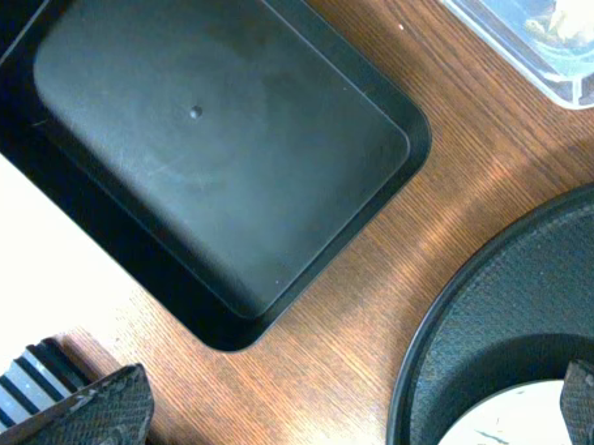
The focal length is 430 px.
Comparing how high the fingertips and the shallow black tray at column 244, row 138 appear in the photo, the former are lower.
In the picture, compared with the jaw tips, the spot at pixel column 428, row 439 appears lower.
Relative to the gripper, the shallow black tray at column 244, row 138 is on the left.
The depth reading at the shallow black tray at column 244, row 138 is 28.0 cm.
